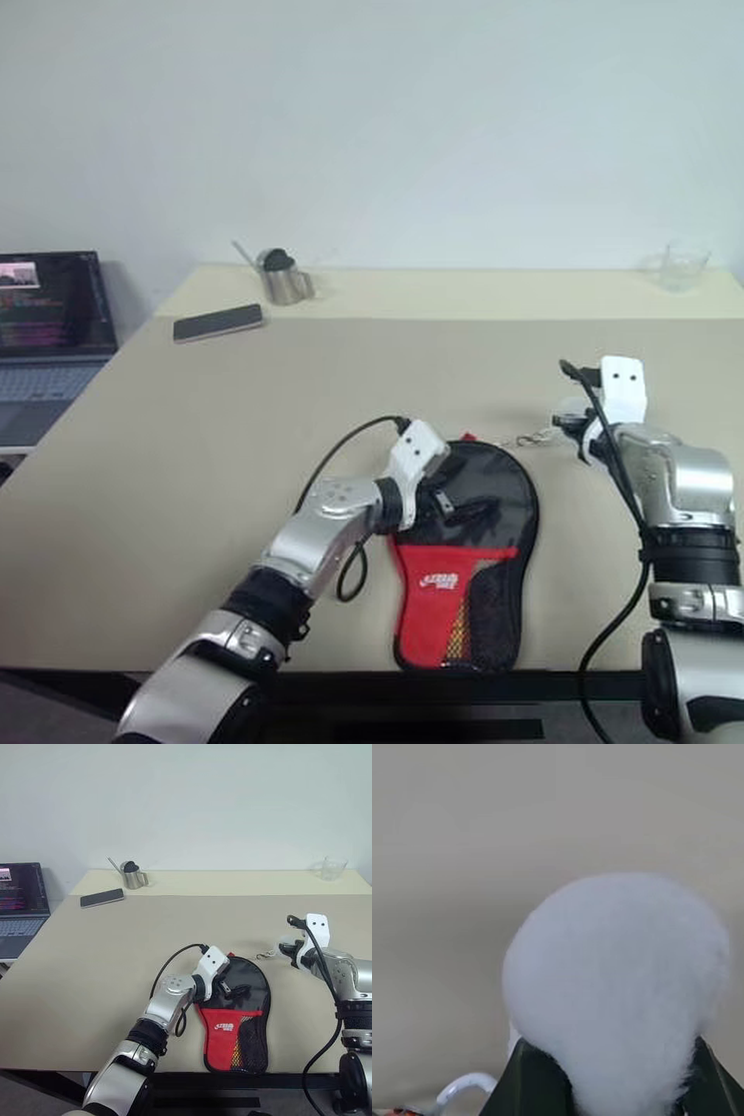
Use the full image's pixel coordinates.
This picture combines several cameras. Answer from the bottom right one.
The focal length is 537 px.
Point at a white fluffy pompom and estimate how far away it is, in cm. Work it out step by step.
Position in the image: (617, 967)
Opposite edges: (511, 1030), (680, 1084)
Span in the image = sqrt((680 - 511)^2 + (1084 - 1030)^2) = 177 px
Actual span: about 2.5 cm
Depth = focal length * actual span / span in the image = 537 * 2.5 / 177 = 7.6 cm
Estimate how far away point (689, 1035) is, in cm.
7.1
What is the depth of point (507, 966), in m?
0.084
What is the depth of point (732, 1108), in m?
0.065
